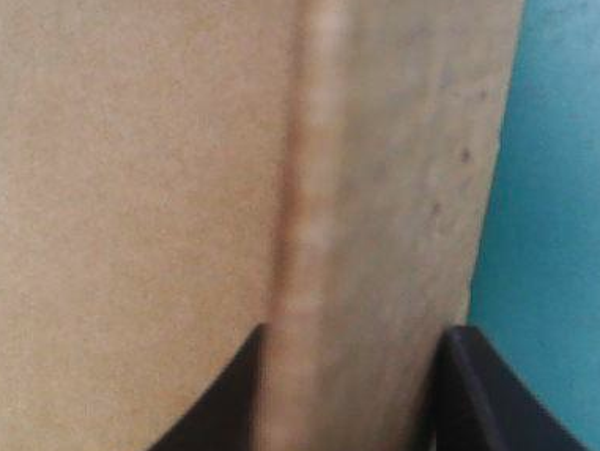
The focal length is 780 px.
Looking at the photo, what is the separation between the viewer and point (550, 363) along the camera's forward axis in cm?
20.8

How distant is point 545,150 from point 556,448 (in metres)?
0.129

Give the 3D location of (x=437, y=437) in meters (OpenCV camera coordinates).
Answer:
(0.021, 0.032, 0.119)

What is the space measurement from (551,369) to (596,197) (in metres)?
0.048

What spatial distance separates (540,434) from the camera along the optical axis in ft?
0.288

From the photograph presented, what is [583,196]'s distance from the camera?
0.199 meters

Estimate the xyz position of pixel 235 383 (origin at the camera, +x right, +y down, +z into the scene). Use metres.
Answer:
(-0.008, 0.020, 0.100)

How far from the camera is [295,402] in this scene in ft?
0.241

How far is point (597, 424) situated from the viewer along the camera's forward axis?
0.207 metres

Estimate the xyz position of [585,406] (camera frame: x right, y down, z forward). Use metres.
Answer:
(0.076, 0.048, 0.207)

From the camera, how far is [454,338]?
11.3 cm

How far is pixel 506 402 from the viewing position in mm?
94

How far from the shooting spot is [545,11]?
0.195 metres

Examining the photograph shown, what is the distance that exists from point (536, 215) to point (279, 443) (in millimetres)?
145

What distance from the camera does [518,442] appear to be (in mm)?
86

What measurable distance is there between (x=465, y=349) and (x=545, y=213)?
0.105 metres
